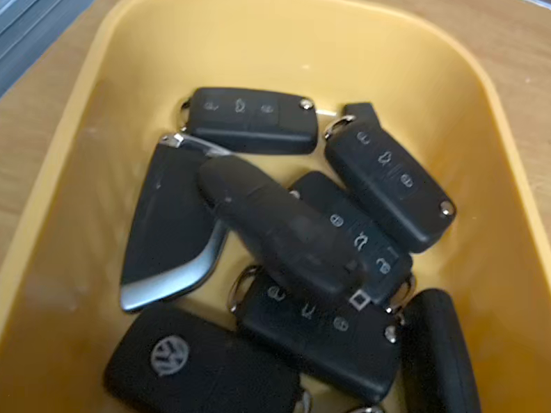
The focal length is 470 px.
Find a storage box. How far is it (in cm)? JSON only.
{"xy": [195, 32], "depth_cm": 22.2}
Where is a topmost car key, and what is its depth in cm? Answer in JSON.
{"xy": [255, 122], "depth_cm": 23.5}
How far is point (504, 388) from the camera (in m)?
0.164
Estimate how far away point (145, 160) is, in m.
0.214
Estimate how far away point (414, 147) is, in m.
0.266
